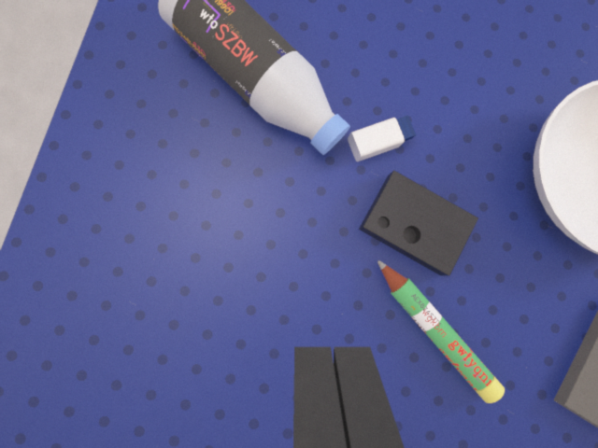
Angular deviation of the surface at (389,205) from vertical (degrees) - 90°
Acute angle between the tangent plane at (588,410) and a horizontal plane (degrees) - 0°
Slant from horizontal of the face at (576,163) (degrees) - 0°
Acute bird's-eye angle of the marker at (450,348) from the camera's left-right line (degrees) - 49°
